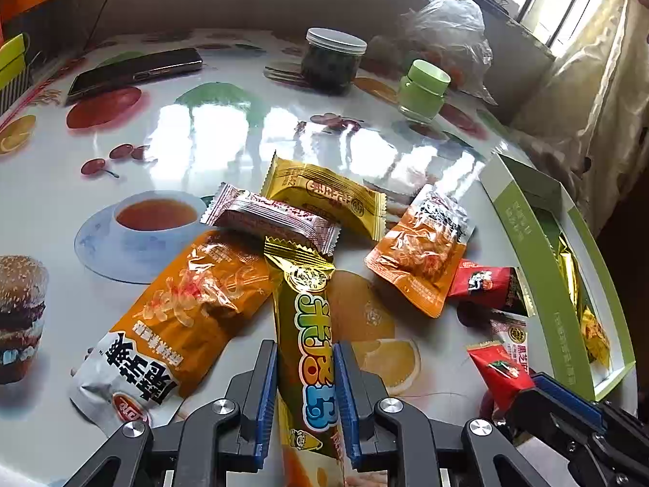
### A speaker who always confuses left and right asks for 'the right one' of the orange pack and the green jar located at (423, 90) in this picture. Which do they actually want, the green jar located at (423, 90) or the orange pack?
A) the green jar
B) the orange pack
B

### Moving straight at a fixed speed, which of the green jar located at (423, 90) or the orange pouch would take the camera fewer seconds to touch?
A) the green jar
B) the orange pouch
B

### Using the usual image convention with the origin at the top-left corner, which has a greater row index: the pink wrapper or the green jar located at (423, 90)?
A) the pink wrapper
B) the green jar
A

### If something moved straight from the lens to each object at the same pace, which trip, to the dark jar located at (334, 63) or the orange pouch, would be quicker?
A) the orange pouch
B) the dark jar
A

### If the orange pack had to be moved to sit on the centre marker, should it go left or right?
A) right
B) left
A

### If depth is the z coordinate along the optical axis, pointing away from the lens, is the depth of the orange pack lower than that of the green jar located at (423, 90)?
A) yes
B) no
A

